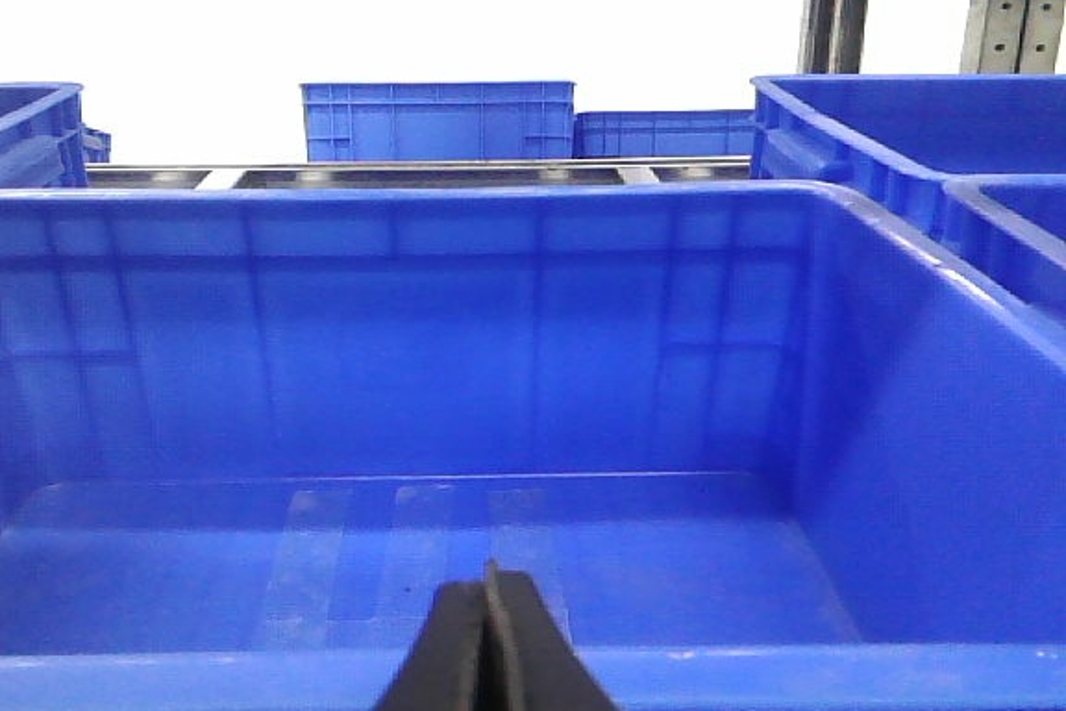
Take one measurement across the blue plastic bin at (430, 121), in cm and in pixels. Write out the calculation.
Physical size ~ 36.7 cm
Edge pixels: (306, 122), (573, 120)
Size in pixels = sqrt((573 - 306)**2 + (122 - 120)**2) = 267 px
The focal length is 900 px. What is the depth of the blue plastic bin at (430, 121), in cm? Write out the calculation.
Depth = focal length * physical size / size in pixels = 900 * 36.7 / 267 = 123.7 cm
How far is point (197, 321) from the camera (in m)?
0.44
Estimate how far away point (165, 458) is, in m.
0.47
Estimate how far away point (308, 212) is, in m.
0.41
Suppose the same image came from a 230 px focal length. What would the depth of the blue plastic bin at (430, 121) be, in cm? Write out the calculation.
Depth = focal length * physical size / size in pixels = 230 * 36.7 / 267 = 31.6 cm
